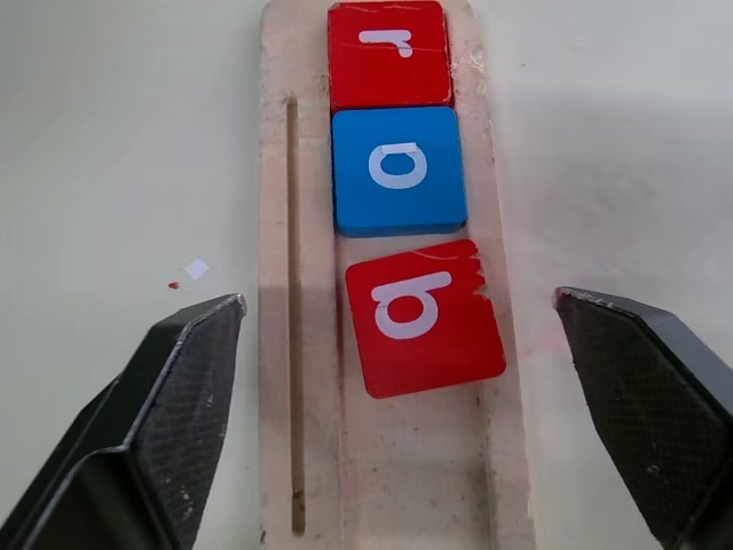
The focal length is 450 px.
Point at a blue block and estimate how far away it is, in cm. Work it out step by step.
Location: (397, 166)
Opposite edges: (335, 174), (462, 168)
Apparent span = √((462 - 335)² + (174 - 168)²) = 127 px
True span ≈ 3.0 cm
Depth = focal length · true span / apparent span = 450 · 3.0 / 127 = 10.6 cm
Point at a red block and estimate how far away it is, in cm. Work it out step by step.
Location: (426, 327)
Opposite edges: (355, 332), (491, 305)
Apparent span = √((491 - 355)² + (332 - 305)²) = 139 px
True span ≈ 3.0 cm
Depth = focal length · true span / apparent span = 450 · 3.0 / 139 = 9.7 cm
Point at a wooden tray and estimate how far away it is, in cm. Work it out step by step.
Location: (420, 470)
Opposite edges: (261, 276), (507, 273)
Apparent span = √((507 - 261)² + (276 - 273)²) = 246 px
True span ≈ 5.7 cm
Depth = focal length · true span / apparent span = 450 · 5.7 / 246 = 10.4 cm
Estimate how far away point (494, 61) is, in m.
0.123
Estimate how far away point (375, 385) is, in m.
0.095
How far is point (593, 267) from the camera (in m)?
0.109
